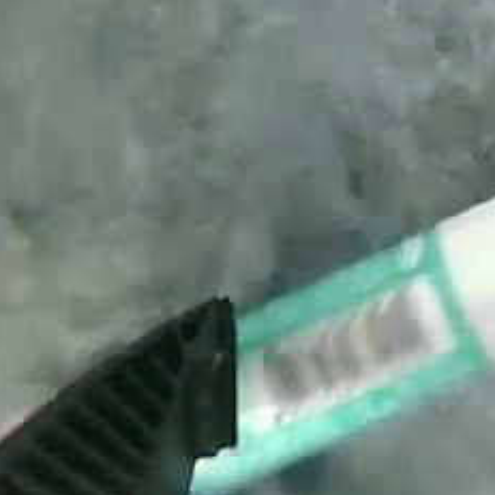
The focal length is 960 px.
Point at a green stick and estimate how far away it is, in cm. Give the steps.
Pixel: (365, 346)
Edges: (332, 274), (395, 413)
Size in pixels = √((395 - 332)² + (413 - 274)²) = 153 px
Real size ≈ 2.0 cm
Distance from the camera = focal length × real size / size in pixels = 960 × 2.0 / 153 = 12.5 cm
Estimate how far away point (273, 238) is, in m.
0.140
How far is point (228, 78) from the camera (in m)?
0.138
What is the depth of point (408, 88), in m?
0.133
